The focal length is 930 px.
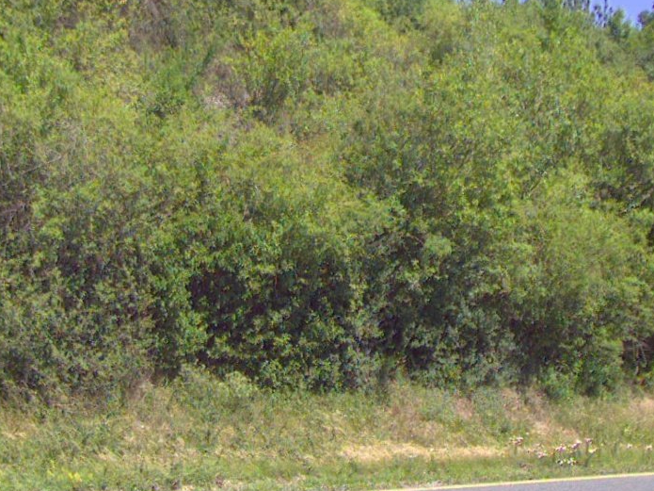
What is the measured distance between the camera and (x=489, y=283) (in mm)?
18638

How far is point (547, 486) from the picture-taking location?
11378mm

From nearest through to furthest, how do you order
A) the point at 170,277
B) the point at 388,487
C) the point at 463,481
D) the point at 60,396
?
the point at 388,487, the point at 463,481, the point at 60,396, the point at 170,277

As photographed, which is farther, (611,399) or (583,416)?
(611,399)

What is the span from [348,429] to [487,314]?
4748mm

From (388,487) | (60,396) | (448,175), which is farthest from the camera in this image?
(448,175)

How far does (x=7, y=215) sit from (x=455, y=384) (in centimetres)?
882

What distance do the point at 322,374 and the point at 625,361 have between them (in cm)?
920

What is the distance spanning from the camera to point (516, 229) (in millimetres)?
17973

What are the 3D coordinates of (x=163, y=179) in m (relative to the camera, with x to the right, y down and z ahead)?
(-2.60, -1.00, 14.72)

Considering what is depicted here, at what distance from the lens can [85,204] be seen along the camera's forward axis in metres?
13.4

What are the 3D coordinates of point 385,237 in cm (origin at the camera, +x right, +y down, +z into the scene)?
(98, -11, 1662)

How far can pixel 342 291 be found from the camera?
1627cm

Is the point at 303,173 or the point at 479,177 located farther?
the point at 479,177

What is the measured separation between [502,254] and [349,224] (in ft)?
11.4

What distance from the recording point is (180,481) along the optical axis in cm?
1060

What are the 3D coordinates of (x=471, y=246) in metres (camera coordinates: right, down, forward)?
(2.78, 0.05, 18.78)

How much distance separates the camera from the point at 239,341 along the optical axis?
14.7m

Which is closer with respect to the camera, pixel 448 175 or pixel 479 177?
pixel 448 175

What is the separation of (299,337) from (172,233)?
2.65 m

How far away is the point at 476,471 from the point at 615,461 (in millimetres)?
3178

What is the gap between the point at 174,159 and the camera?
14867 millimetres

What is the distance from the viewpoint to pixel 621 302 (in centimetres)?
2075
